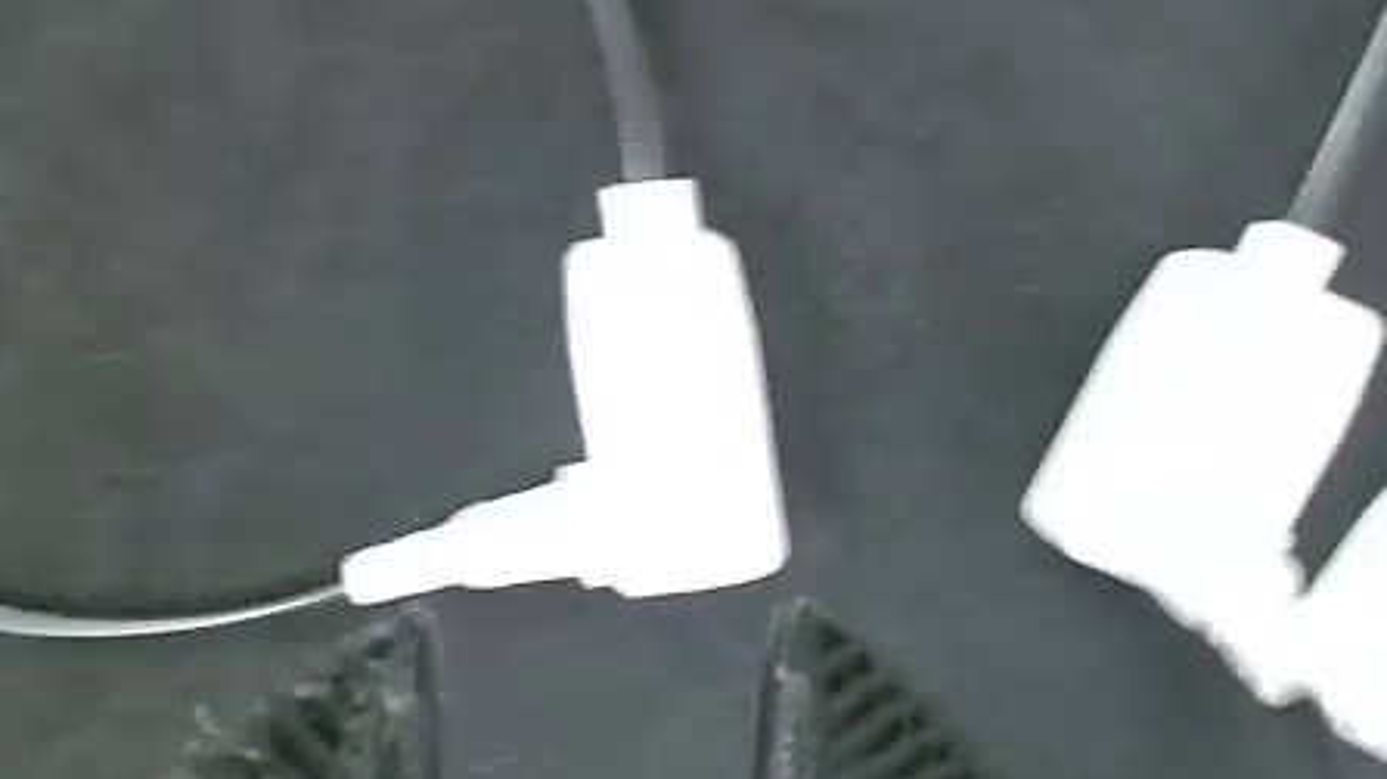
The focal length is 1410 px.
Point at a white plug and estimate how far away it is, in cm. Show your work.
Location: (1205, 423)
Opposite edges: (1156, 597), (1339, 245)
Span in the image = sqrt((1339 - 1156)**2 + (597 - 245)**2) = 397 px
Real span ~ 6.1 cm
Depth = focal length * real span / span in the image = 1410 * 6.1 / 397 = 21.7 cm
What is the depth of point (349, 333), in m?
0.212
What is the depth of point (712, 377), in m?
0.201
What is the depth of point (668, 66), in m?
0.206
